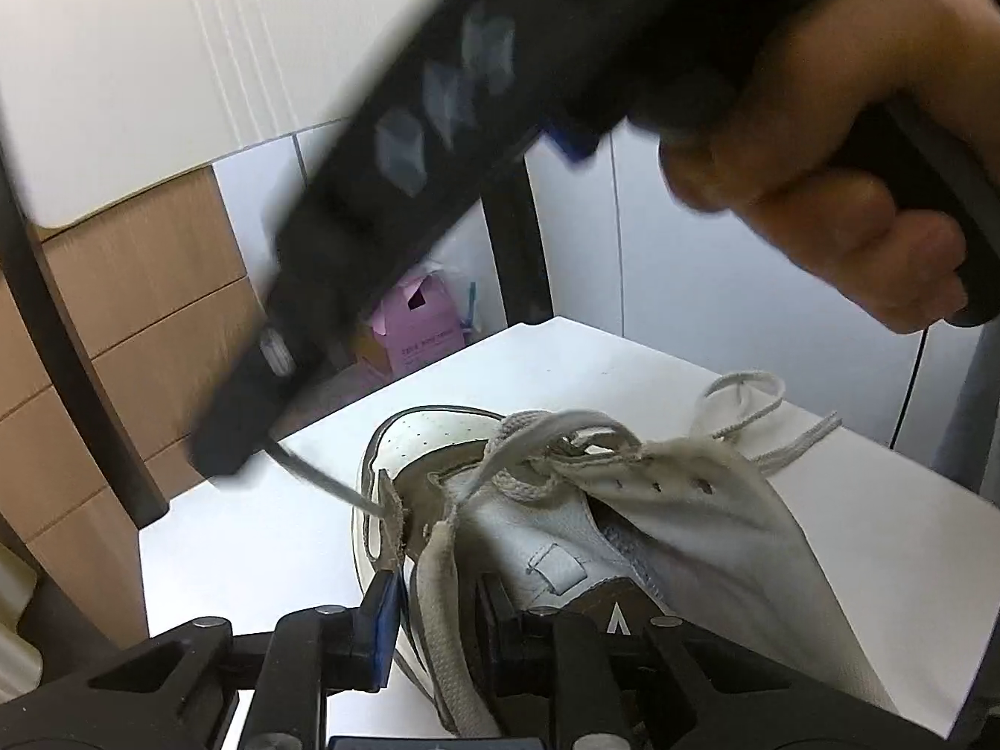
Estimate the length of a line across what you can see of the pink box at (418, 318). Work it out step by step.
Physical span ≈ 13.5 cm
Opposite edges: (373, 341), (452, 303)
Span in pixels = √((452 - 373)² + (341 - 303)²) = 88 px
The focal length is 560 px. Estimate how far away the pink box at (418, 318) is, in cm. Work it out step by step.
Distance from the camera = focal length × physical span / span in pixels = 560 × 13.5 / 88 = 85.9 cm
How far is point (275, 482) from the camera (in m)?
0.33
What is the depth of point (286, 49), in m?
0.26
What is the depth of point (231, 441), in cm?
11.5
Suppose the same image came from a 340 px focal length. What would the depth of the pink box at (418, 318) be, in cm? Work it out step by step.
Distance from the camera = focal length × physical span / span in pixels = 340 × 13.5 / 88 = 52.2 cm
